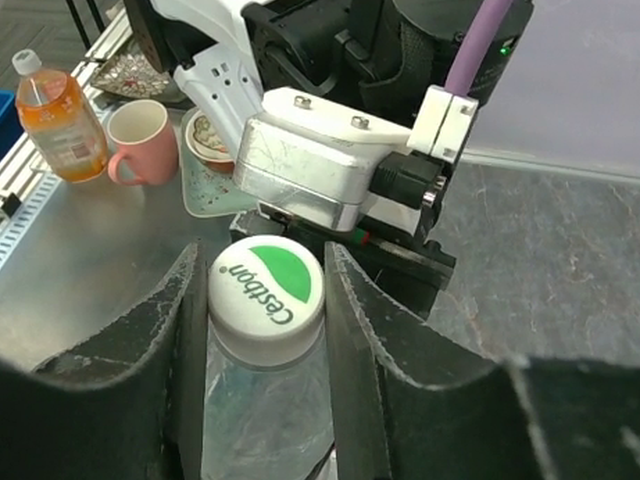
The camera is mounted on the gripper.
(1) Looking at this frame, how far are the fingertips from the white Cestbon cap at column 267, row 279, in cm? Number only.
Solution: 1.1
